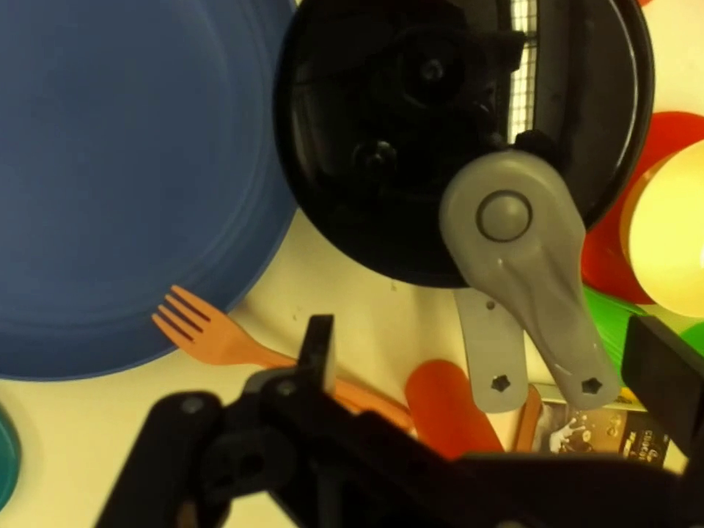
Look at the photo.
> round black lidded pan visible? Yes or no?
Yes
> Where in the image can you see the blue plate? If it isn't there, say "n/a".
(70, 184)
> Is the surface at (411, 256) less than 8 centimetres out from the lens? Yes or no?
No
> Locate the orange fork and estimate the distance from the camera (cm). If it isn't there, say "n/a".
(216, 337), 24 centimetres
> From where this photo was taken, how far away is the surface at (97, 246)?
Approximately 26 centimetres
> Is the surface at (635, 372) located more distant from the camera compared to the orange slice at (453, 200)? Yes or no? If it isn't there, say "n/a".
n/a
